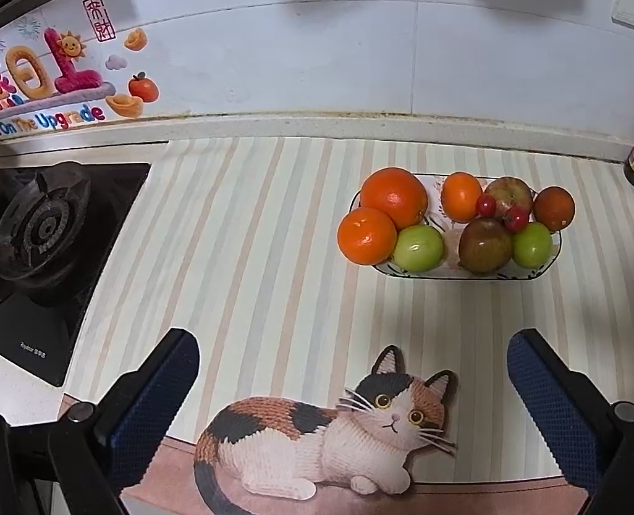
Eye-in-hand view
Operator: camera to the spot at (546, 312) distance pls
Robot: Roughly 39.1 cm
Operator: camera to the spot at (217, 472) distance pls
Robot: Roughly 35.4 cm
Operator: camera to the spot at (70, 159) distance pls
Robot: Roughly 66.1 cm
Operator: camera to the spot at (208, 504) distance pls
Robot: Roughly 33.5 cm
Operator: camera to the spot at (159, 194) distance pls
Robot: Roughly 56.6 cm
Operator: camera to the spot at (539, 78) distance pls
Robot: Roughly 41.6 cm
